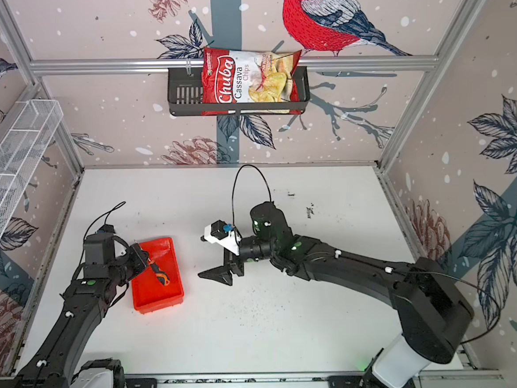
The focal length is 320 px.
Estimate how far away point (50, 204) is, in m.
1.145
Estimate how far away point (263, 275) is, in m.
0.947
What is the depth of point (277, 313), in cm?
88.2
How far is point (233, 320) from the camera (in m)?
0.866
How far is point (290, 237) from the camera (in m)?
0.686
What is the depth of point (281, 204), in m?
1.109
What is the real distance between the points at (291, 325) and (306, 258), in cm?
34.6
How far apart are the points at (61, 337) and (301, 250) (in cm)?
45.2
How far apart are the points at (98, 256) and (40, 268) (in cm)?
49.2
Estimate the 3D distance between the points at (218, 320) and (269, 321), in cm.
13.6
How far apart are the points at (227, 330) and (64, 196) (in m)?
0.773
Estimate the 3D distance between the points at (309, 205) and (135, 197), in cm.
61.0
